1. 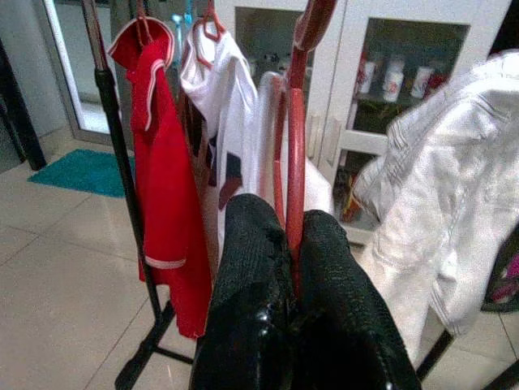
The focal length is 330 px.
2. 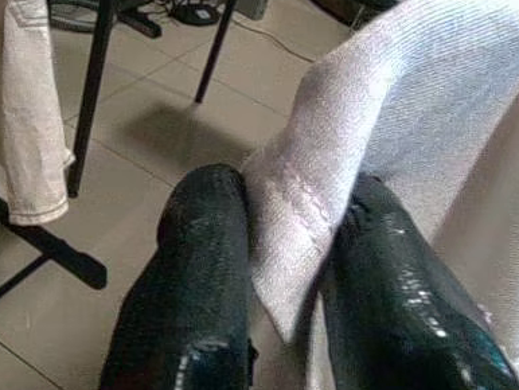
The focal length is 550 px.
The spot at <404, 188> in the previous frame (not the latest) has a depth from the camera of 34.4cm.
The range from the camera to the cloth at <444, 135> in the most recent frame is 10.6cm.
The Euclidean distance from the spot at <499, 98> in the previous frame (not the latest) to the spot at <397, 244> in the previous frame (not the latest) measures 18.3cm.
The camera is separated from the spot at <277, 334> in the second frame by 8.4cm.
